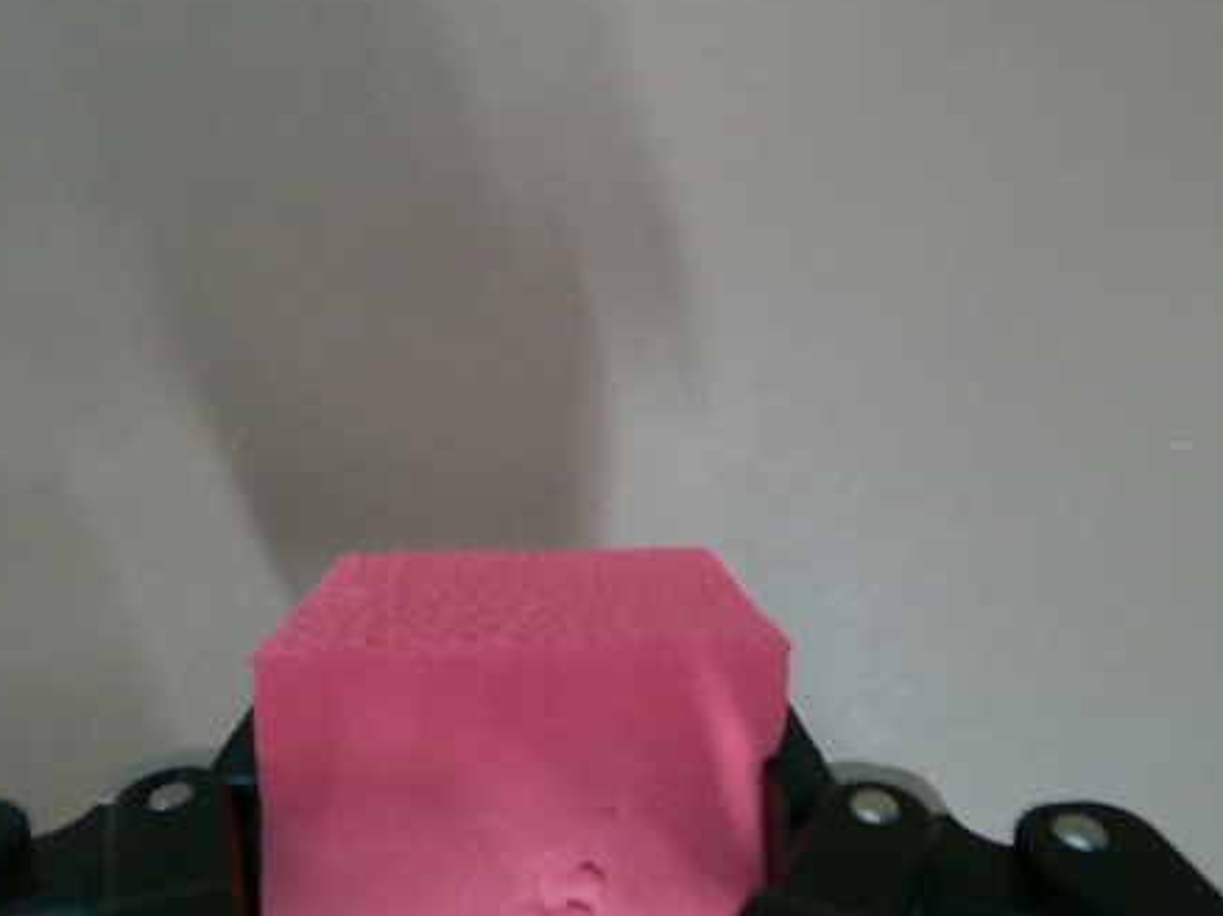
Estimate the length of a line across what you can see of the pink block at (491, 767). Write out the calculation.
Real size ≈ 5.7 cm
Opposite edges: (261, 767), (760, 767)
Apparent size = 760 - 261 = 499 px
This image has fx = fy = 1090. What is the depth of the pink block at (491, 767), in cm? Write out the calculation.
Depth = focal length · real size / apparent size = 1090 · 5.7 / 499 = 12.5 cm
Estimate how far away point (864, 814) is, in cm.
11.2
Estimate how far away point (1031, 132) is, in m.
0.222
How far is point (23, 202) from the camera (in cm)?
20.9
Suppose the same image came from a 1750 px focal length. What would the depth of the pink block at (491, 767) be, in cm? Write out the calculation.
Depth = focal length · real size / apparent size = 1750 · 5.7 / 499 = 20.0 cm
